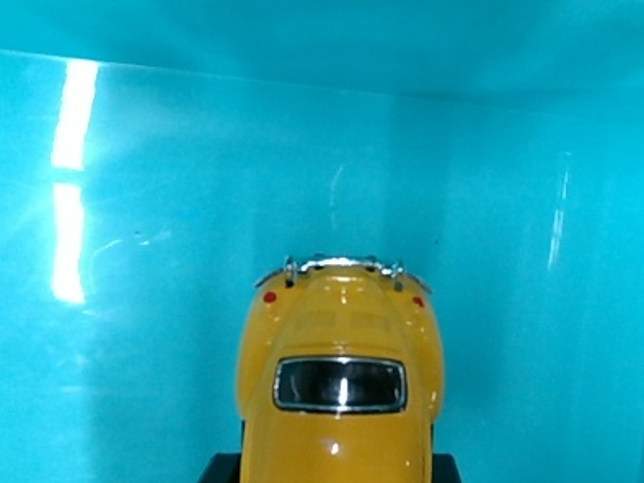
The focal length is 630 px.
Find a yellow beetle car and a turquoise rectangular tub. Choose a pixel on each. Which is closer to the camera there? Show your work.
Yellow beetle car: at (339, 369), depth ~ 12.8 cm
Turquoise rectangular tub: at (132, 88), depth ~ 18.4 cm
Comparison: 12.8 < 18.4
Closer: yellow beetle car
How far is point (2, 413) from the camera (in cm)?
18.8
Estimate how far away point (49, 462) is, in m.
0.193
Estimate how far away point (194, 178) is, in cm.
19.2
